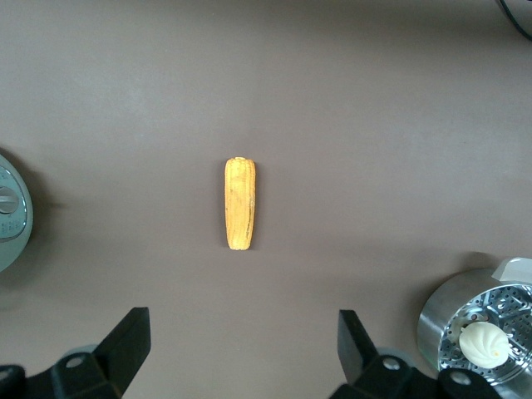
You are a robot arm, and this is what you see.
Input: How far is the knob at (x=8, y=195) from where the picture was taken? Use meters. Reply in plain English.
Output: The camera is separated from the knob at (x=8, y=195) by 0.487 m.
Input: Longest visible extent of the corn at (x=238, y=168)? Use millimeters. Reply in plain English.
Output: From one end to the other, the corn at (x=238, y=168) is roughly 152 mm.
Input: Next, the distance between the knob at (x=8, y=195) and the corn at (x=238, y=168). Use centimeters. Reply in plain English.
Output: A string stretched from the knob at (x=8, y=195) to the corn at (x=238, y=168) would measure 35.4 cm.
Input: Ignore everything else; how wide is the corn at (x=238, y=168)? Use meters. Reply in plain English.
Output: The corn at (x=238, y=168) measures 0.047 m across.
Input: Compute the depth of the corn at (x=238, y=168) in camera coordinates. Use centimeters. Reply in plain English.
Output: Along the camera's viewing axis, the corn at (x=238, y=168) is 51.4 cm out.
